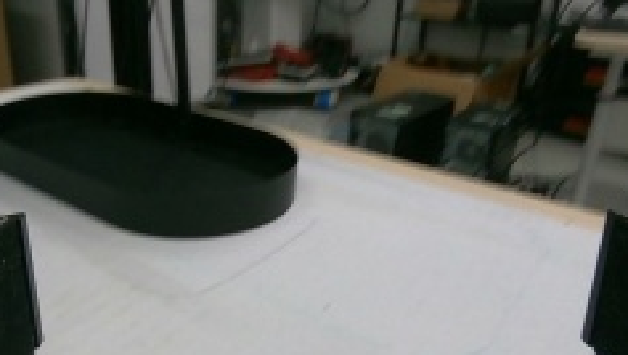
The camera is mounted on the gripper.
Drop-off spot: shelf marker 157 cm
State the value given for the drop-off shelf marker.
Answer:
157 cm
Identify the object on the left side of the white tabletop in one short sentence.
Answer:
It is a black tray with rounded ends and a raised rim.
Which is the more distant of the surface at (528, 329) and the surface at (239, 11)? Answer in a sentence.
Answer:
The surface at (239, 11) is further.
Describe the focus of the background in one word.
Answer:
Blurry
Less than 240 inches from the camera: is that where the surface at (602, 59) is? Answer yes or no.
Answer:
yes
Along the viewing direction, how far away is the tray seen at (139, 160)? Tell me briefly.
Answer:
18.4 inches.
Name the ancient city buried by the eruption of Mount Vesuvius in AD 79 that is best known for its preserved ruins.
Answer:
Pompeii
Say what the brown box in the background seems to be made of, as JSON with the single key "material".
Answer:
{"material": "cardboard"}
